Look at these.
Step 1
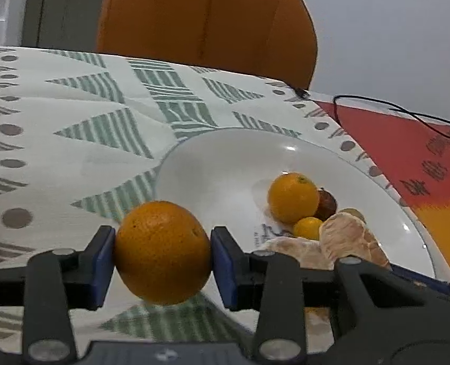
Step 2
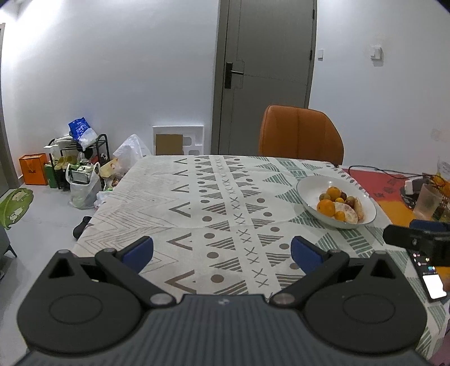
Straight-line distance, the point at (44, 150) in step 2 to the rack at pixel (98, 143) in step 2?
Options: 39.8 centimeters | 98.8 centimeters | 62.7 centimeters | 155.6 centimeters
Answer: 62.7 centimeters
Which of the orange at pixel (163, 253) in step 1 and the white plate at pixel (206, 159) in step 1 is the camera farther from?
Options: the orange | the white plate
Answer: the white plate
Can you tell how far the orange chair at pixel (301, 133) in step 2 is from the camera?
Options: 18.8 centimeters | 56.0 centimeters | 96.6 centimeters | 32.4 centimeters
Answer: 96.6 centimeters
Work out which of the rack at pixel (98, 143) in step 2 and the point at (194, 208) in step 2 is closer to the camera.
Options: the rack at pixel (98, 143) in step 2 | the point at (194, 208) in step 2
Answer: the point at (194, 208) in step 2
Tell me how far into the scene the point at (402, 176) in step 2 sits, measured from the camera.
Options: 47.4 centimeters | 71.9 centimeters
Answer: 71.9 centimeters
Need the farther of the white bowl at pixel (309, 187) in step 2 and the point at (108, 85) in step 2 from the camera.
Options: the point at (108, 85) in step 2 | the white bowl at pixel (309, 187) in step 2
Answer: the point at (108, 85) in step 2
